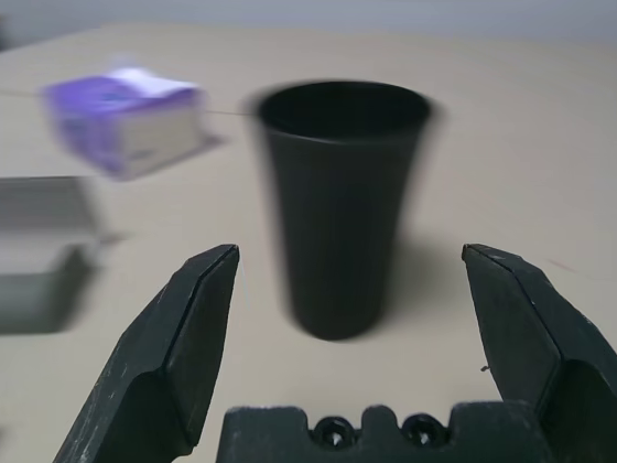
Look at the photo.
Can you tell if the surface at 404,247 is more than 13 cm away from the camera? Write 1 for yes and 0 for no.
1

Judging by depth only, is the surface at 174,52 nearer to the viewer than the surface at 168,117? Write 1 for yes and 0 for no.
0

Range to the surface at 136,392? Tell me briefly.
7.2 cm, roughly.

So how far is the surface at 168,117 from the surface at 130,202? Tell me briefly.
Best guess: 9.2 cm.

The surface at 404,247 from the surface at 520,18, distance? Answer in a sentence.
It's about 86.4 cm.

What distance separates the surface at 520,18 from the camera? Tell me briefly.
Approximately 90.5 cm.

